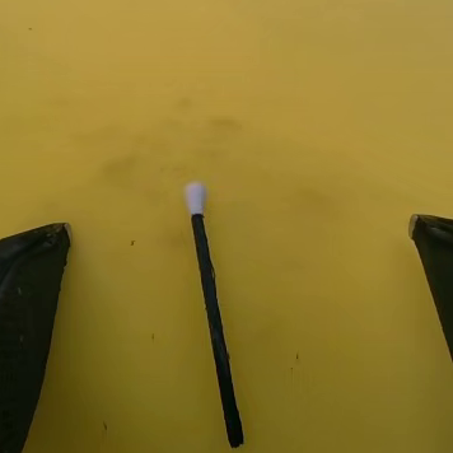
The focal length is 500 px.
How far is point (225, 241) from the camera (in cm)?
11.0
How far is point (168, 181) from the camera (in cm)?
11.6
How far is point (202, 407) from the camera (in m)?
0.090
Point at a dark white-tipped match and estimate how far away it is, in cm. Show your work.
Pixel: (213, 313)
Edges: (193, 182), (234, 447)
Size in the image = sqrt((234 - 193)^2 + (447 - 182)^2) = 268 px
Actual size: about 5.5 cm
Distance = focal length * actual size / size in the image = 500 * 5.5 / 268 = 10.3 cm
